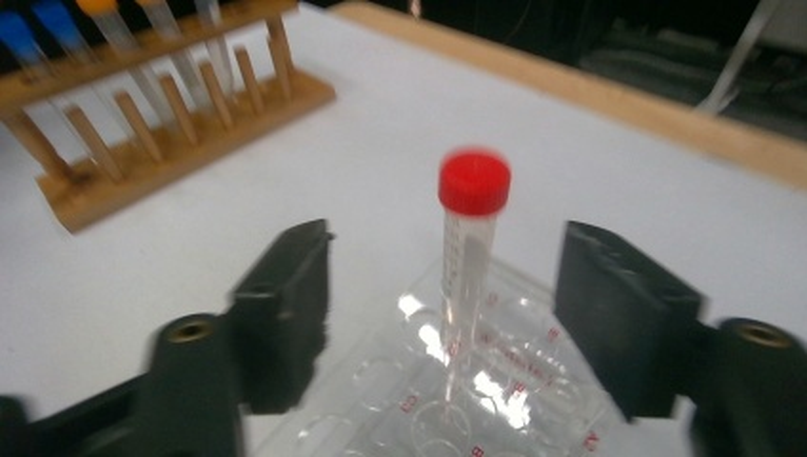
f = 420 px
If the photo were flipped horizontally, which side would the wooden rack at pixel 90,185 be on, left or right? right
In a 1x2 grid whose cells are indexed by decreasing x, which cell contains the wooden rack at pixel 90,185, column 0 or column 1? column 1
